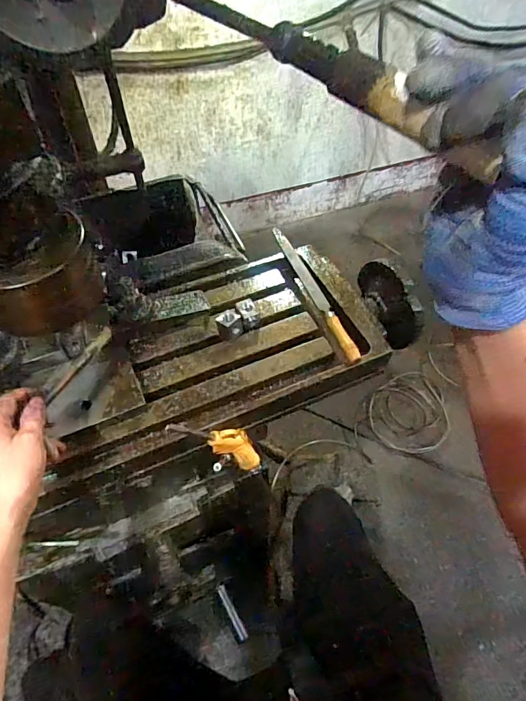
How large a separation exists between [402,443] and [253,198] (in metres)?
1.221

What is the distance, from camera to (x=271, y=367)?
57.4 centimetres

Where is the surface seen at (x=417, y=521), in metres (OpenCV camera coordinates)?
(0.467, 0.519, 1.306)

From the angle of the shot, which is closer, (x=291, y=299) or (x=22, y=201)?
(x=22, y=201)

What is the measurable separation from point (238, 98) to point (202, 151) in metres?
0.227

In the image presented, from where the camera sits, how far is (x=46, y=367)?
53.9cm

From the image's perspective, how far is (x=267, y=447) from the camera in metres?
1.394

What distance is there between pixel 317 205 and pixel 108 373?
1.816m

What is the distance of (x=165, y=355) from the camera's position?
0.579 metres

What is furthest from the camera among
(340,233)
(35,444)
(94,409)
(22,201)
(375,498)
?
(340,233)

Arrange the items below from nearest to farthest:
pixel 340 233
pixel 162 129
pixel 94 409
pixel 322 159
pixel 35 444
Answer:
pixel 35 444
pixel 94 409
pixel 162 129
pixel 322 159
pixel 340 233

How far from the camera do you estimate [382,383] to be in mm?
1521

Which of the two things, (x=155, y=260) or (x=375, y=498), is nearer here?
(x=155, y=260)

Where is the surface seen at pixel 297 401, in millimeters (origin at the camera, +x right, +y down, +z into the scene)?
(48, 71, 605)

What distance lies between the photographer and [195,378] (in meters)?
0.559

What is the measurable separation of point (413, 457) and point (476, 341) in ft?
4.147

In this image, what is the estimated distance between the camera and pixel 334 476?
1215 millimetres

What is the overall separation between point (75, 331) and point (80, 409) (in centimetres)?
9.7

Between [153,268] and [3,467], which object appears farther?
[153,268]

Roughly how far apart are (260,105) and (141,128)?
458mm

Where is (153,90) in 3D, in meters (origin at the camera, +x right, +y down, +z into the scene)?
(-0.366, -0.867, 1.439)

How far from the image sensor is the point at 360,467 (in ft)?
4.192

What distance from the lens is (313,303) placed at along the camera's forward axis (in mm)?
630
